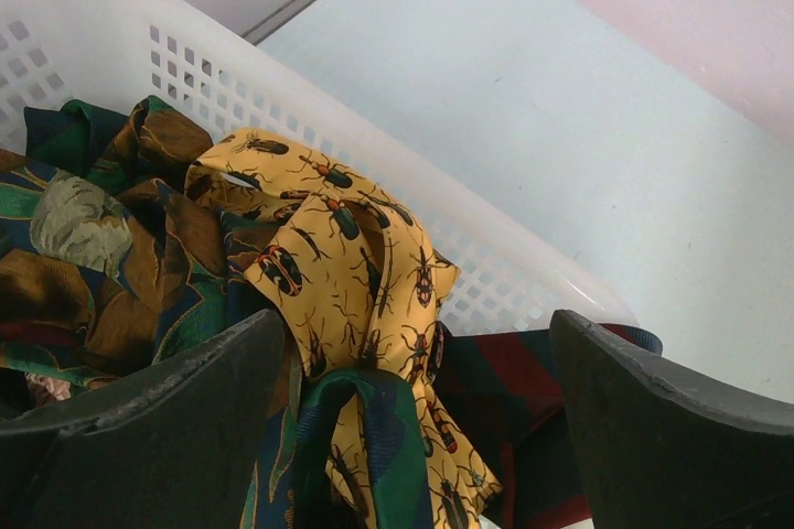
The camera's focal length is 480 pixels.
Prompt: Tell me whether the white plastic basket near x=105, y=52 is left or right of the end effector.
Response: left

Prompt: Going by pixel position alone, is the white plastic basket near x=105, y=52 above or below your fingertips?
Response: above

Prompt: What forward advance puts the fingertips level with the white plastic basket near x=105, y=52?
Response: approx. 0.158 m

